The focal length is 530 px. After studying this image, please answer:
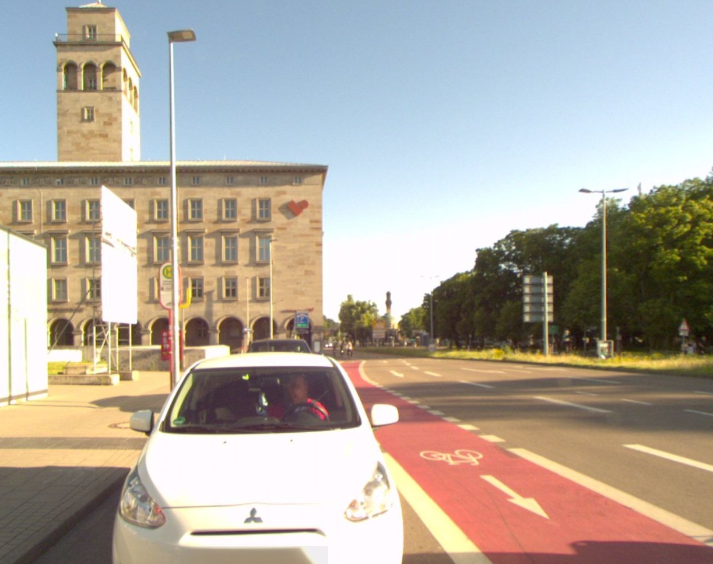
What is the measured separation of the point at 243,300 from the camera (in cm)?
5513

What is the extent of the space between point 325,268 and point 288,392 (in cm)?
5278

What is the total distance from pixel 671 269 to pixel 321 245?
33831 mm

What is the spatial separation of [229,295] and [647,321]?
44090 mm

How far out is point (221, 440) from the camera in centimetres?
440

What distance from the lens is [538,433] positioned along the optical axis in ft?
30.1

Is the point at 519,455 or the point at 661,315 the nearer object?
the point at 519,455

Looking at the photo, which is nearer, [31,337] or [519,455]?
[519,455]

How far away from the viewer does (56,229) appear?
53213mm

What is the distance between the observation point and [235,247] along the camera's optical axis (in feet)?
183

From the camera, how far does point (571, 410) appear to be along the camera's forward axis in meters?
11.9

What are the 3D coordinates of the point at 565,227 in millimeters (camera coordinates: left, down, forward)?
(-28726, -7218, 80529)

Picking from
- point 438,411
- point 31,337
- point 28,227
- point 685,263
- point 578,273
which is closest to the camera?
point 438,411

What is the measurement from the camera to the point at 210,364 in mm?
27793

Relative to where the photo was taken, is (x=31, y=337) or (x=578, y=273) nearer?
(x=31, y=337)

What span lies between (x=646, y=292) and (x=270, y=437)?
65.6 m

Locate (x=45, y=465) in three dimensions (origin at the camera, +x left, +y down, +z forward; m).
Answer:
(4.13, 2.40, 6.34)

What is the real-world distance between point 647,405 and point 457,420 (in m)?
4.77

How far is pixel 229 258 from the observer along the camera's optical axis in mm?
61427

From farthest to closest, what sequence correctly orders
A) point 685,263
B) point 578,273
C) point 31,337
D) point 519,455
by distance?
point 578,273 → point 685,263 → point 31,337 → point 519,455

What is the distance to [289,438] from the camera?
4.26 m

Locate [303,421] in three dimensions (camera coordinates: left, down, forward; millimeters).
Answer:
(475, 1185, 4350)

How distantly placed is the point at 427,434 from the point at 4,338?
9.95m
